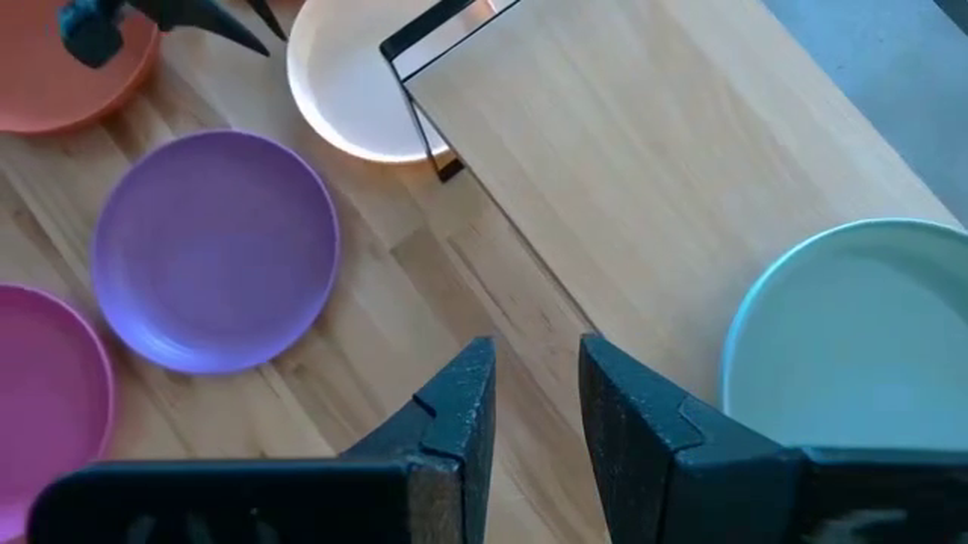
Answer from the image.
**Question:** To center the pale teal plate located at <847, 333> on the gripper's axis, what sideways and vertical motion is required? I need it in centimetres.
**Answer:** 18.0 to the right and 6.7 down

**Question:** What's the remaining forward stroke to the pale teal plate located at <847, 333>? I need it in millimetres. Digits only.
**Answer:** 138

